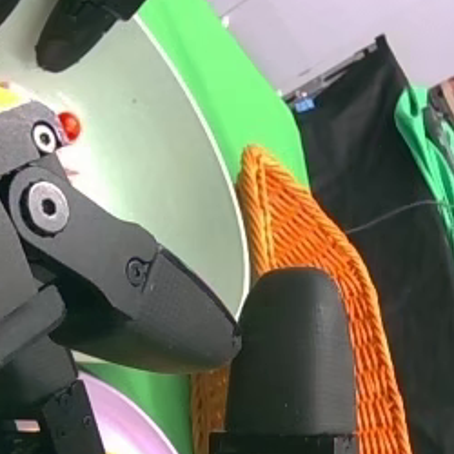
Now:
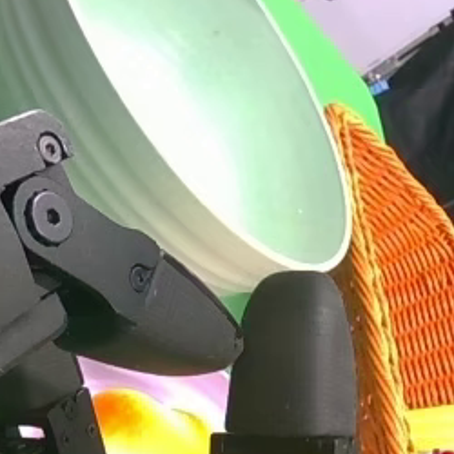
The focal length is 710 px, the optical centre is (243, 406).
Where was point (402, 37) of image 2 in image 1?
[330, 56]
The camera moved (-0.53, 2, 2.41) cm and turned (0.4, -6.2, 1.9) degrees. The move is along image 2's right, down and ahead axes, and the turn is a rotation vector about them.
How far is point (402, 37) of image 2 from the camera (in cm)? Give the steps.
In image 1: (330, 56)
Lens distortion: too large to triangulate
Estimated depth ≈ 234.4 cm
